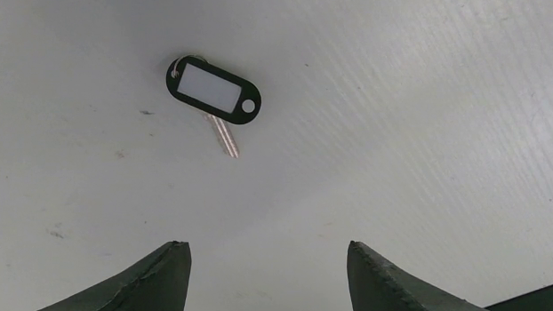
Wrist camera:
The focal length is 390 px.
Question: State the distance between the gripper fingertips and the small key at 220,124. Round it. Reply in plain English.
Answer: Around 4 inches, I'd say.

